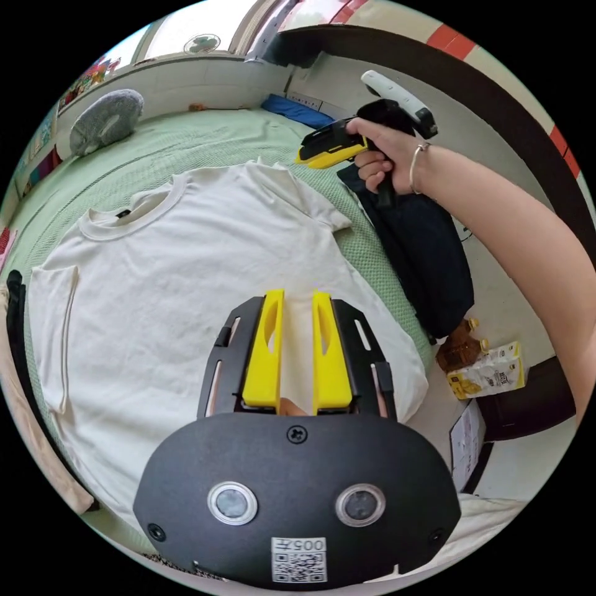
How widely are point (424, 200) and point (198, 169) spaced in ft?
1.624

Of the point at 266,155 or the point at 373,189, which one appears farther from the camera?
the point at 266,155

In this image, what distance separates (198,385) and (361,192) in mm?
428

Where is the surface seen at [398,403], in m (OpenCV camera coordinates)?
(0.137, 0.146, 0.199)

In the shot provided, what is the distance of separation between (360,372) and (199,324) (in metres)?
0.161

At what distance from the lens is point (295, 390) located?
6.57 inches

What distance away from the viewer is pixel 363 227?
1.044 ft

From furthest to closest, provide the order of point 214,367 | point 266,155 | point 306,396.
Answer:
1. point 266,155
2. point 306,396
3. point 214,367

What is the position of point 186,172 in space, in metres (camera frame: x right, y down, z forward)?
(-0.217, -0.242, 0.231)

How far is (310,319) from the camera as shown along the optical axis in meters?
0.201

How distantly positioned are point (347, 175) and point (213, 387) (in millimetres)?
465

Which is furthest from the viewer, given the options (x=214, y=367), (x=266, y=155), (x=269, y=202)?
(x=266, y=155)

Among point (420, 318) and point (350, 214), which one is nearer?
point (420, 318)

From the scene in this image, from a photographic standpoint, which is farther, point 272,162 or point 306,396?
point 272,162

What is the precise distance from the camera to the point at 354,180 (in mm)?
335

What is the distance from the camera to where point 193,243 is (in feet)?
0.633

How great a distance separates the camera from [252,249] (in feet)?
0.698

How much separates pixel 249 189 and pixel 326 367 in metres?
0.300

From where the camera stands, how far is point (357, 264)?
10.73 inches

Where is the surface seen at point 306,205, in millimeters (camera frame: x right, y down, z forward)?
(9, -164, 273)

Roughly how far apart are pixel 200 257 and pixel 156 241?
0.076 m

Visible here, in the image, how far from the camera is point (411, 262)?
28.0cm

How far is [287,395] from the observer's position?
6.40 inches
